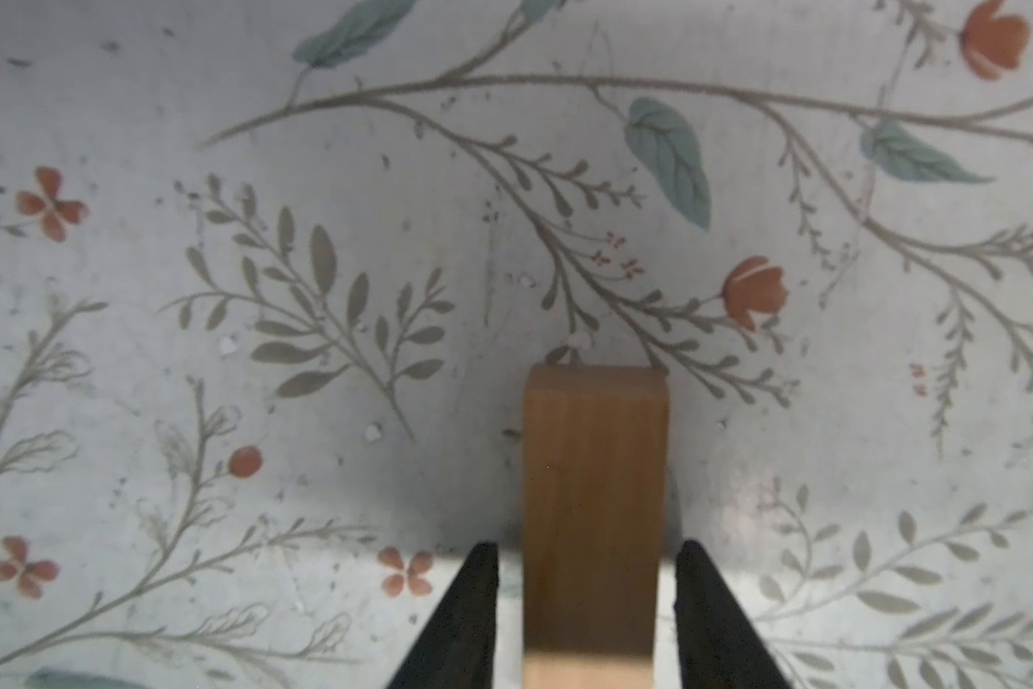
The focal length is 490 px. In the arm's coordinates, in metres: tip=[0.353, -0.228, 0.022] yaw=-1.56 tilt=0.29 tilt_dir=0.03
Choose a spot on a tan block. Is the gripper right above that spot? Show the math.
Tan block: at (591, 459)
Spot straight below the gripper: (582, 566)
Gap right in the picture ≈ 0.001 m
Gap up in the picture ≈ 0.026 m
Picture right, in the arm's axes = (cos(yaw), sin(yaw)) = (cos(-1.56), sin(-1.56)) = (0.011, -1.000)
Picture up, in the arm's axes = (-sin(yaw), cos(yaw)) = (1.000, 0.011)
Move = gap right × picture right + gap up × picture up = 0.001 × (0.011, -1.000) + 0.026 × (1.000, 0.011) = (0.026, -0.001) m
Target = tip + move = (0.353, -0.228) + (0.026, -0.001) = (0.379, -0.229) m
Length of the move = √(0.026² + (-0.001)²) = 0.026 m
Lined up (within 0.02 m)? 0.026 ≥ 0.02, so no
